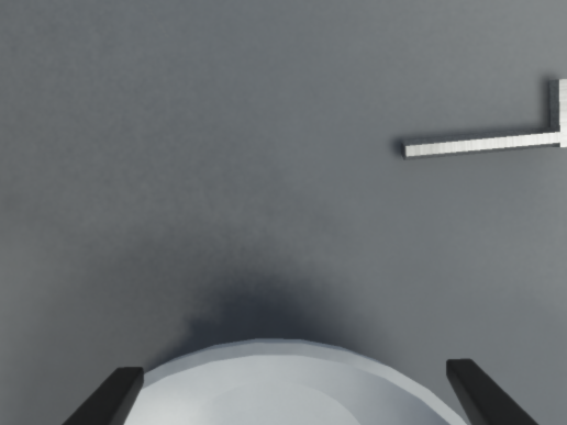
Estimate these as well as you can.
Q: Which way to the hex key from the tool tip, left or right?
A: From what I can see, right.
Q: In 3D, how far are the fingertips from the spot at (x=246, y=247)? Round it.
A: Around 5 centimetres to the spot at (x=246, y=247).
Q: After a 2 centimetres push forward along its pointing axis, is the end effector still shy of the hex key? True or false?
A: True
